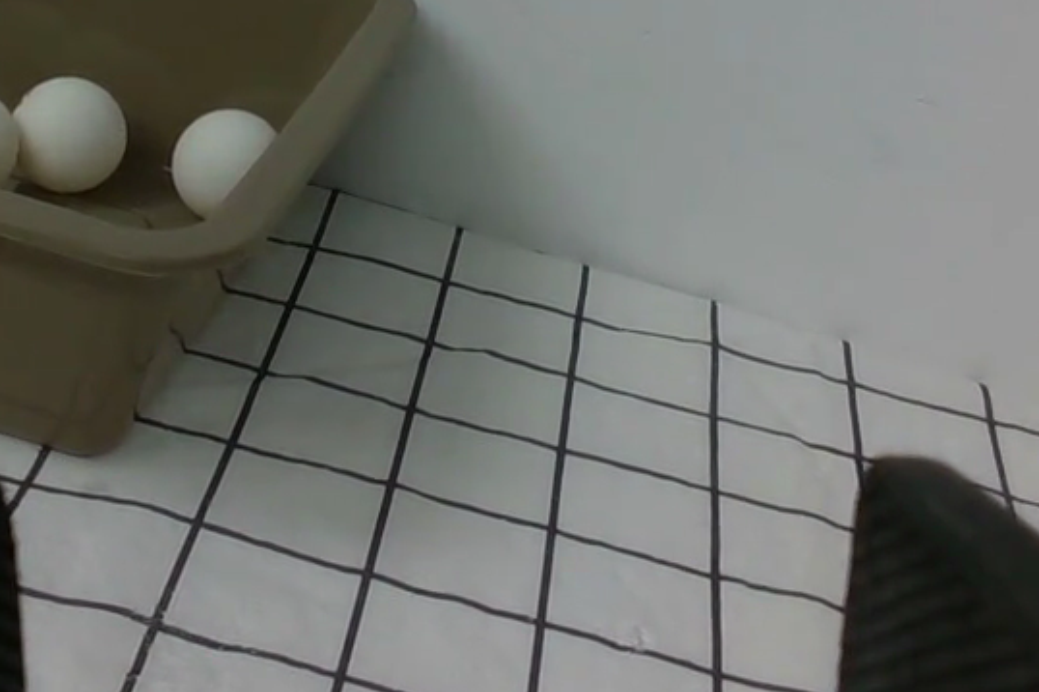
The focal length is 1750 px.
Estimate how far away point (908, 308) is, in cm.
62.5
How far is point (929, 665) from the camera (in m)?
0.10
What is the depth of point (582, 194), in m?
0.64
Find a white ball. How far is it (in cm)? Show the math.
Pixel: (74, 130)
Edge pixels: (20, 135), (126, 135)
Apparent size = 126 − 20 = 106 px
Actual size ≈ 3.6 cm
Distance = focal length × actual size / apparent size = 1750 × 3.6 / 106 = 59.4 cm
